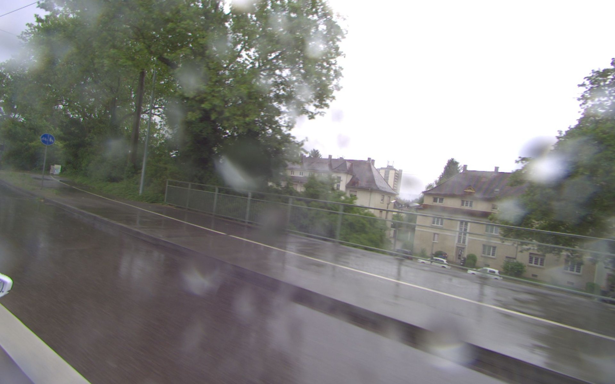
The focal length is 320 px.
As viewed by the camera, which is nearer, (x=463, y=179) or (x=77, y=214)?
(x=77, y=214)

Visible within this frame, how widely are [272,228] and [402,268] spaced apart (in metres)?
6.60

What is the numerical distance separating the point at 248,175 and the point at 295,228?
4024 millimetres

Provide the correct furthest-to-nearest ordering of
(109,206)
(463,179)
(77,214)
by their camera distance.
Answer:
(463,179) > (109,206) > (77,214)

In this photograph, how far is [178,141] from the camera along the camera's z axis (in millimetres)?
15209

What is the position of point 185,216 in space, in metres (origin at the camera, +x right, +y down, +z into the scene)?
(-5.95, 0.73, 15.22)

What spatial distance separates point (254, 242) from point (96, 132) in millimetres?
31094

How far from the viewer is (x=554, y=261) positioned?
1655 inches

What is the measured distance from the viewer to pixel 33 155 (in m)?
43.9

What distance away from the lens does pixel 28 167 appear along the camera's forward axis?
43.5 m

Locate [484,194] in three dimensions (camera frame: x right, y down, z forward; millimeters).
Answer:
(26891, -851, 48502)

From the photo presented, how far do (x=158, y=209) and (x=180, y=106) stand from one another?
15.1 ft

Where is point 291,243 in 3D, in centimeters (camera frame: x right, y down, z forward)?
(-50, 123, 935)

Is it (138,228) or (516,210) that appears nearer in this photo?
(138,228)

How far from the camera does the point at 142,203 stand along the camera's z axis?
16008 mm

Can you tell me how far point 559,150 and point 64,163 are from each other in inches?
2140

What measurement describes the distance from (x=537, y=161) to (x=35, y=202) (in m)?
30.9

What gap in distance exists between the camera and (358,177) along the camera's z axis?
5961cm

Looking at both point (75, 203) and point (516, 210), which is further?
point (516, 210)

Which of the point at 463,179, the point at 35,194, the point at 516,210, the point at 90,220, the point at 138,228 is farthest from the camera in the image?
the point at 463,179

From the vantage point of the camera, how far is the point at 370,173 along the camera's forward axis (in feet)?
196

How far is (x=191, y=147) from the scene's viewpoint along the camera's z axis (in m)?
14.3

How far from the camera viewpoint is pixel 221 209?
13.8 meters
